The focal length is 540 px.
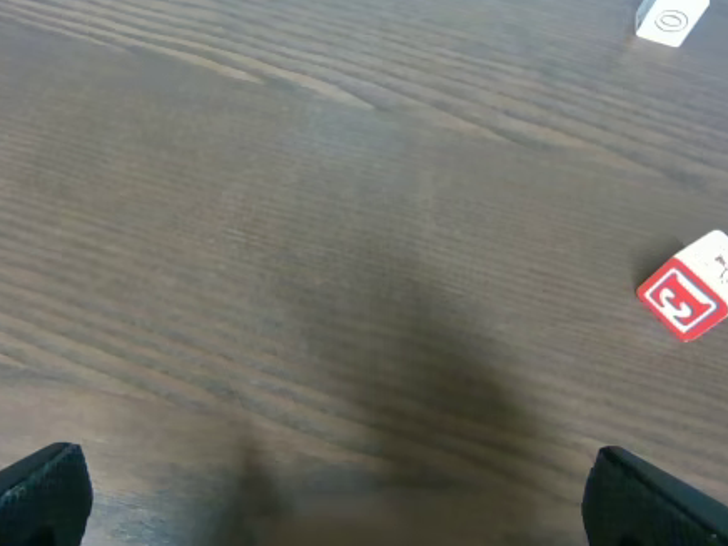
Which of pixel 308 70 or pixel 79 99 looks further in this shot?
pixel 308 70

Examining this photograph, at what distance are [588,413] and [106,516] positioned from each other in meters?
0.177

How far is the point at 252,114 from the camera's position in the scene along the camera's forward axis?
0.906 feet

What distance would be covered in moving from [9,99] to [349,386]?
0.719 ft

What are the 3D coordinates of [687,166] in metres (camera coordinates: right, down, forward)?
(0.176, -0.058, 0.305)

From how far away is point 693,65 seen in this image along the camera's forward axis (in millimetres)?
362

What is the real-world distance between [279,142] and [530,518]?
19.6 centimetres

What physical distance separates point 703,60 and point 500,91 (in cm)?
15.7

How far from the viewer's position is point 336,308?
8.71 inches

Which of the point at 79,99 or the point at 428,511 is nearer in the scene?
the point at 428,511

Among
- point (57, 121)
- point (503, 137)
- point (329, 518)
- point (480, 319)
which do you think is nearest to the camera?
point (329, 518)

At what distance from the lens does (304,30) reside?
1.053 ft

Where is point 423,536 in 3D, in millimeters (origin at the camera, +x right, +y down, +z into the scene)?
(19, 87, 179)

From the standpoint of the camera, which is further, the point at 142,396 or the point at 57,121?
the point at 57,121

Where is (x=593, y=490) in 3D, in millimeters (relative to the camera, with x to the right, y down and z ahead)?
(40, 38, 95)

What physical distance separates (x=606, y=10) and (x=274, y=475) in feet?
1.240

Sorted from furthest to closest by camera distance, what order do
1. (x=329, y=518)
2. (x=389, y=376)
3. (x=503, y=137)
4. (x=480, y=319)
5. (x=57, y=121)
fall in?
1. (x=503, y=137)
2. (x=57, y=121)
3. (x=480, y=319)
4. (x=389, y=376)
5. (x=329, y=518)

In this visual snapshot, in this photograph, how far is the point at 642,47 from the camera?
36.6 cm

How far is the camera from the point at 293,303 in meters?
0.219

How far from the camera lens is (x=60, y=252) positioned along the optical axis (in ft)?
0.705

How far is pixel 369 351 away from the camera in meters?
0.213

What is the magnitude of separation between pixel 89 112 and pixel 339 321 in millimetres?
165

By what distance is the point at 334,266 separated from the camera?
0.232m
